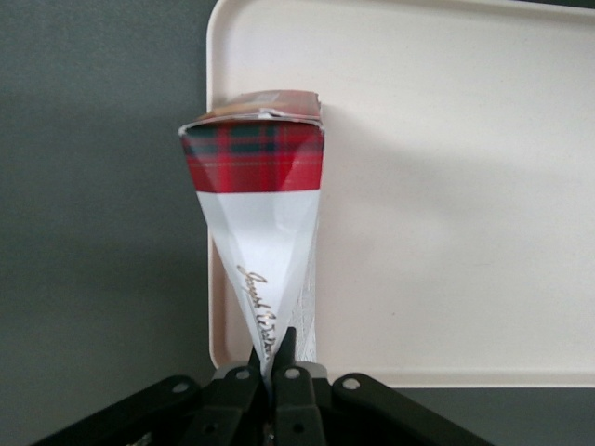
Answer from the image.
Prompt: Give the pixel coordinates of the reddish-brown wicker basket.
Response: I'd need a view that shows the reddish-brown wicker basket, and this one doesn't.

Prompt: depth from camera for the red cookie box
Answer in a sentence.
Response: It's 12.4 centimetres away.

